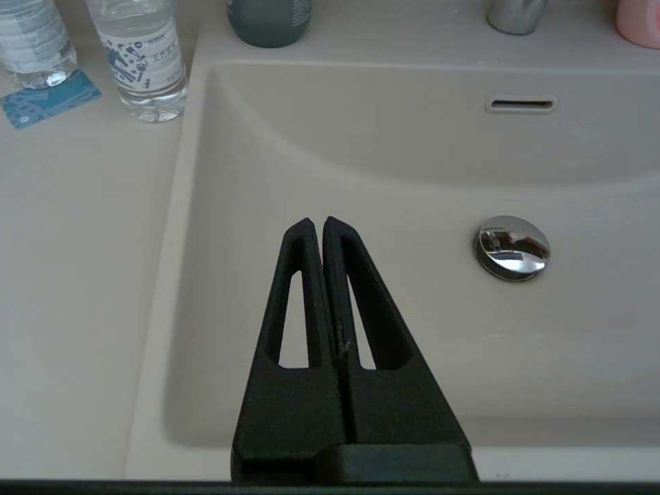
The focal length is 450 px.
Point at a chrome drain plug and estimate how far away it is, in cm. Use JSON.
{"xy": [512, 248], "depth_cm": 42.3}
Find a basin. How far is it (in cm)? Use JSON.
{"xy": [411, 148], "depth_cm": 44.8}
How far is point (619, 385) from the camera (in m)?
0.35
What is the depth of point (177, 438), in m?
0.22
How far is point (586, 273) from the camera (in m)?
0.41
